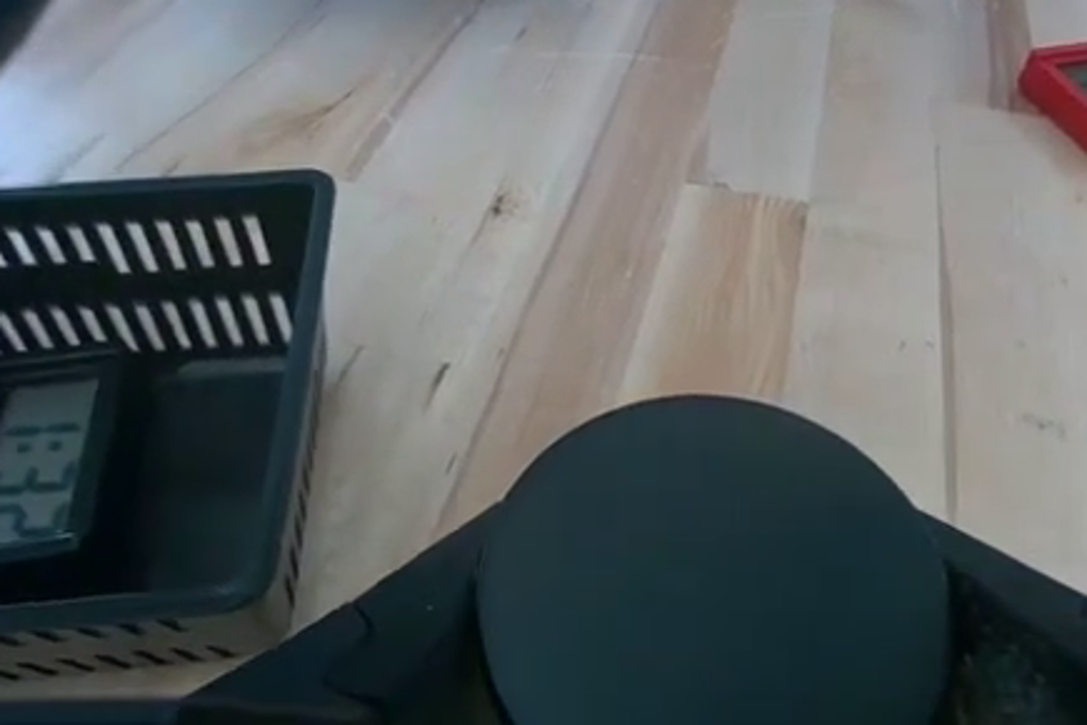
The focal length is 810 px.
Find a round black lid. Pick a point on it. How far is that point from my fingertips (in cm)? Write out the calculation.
Where the fingertips would meet: at (697, 529), depth ≈ 11.0 cm
Round black lid: at (713, 596), depth ≈ 7.5 cm
Ahead = object depth − fingertip depth = 7.5 − 11.0 = -3.5 cm
Right of the fingertips ≈ -0.2 cm
Down from the fingertips ≈ 0.0 cm
Straight-line distance = √(ahead² + right² + down²) = √((-3.5)² + (-0.2)² + 0.0²) = 3.5 cm
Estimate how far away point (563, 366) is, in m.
0.230
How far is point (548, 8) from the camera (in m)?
0.364
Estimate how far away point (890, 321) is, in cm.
24.3
